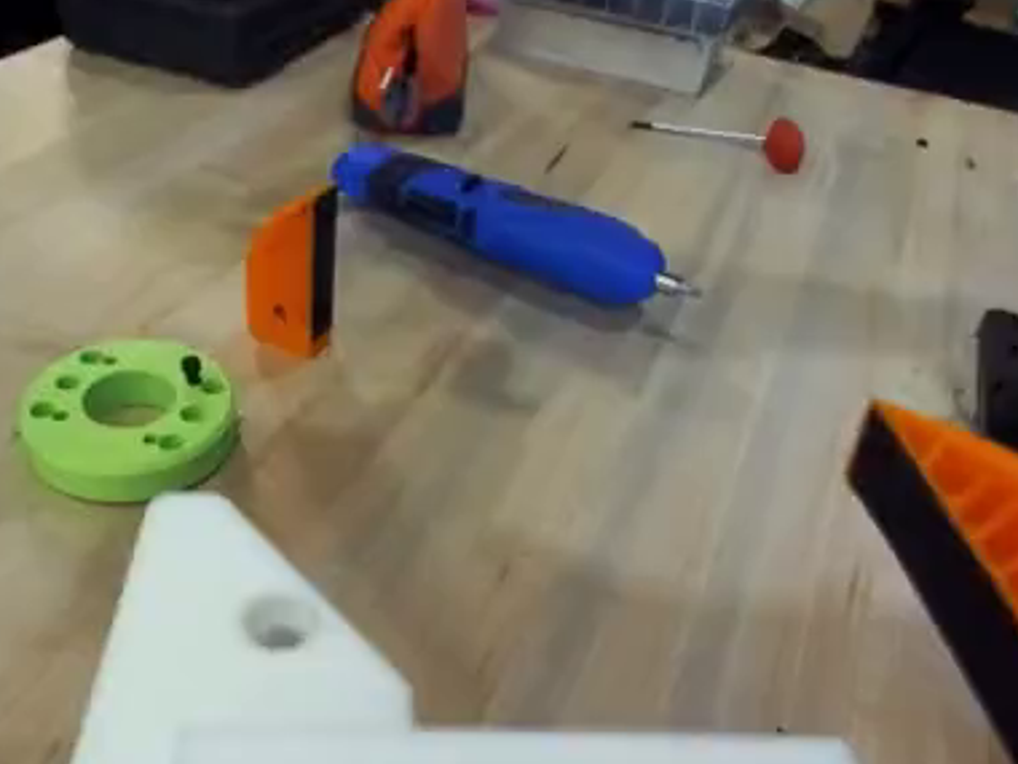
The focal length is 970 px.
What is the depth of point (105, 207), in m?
0.579
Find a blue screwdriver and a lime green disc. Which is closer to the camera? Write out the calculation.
Blue screwdriver: pixel (539, 234), depth ≈ 52.3 cm
Lime green disc: pixel (129, 419), depth ≈ 42.6 cm
Comparison: 42.6 < 52.3
Closer: lime green disc
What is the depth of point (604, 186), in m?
0.660
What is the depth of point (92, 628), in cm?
34.0
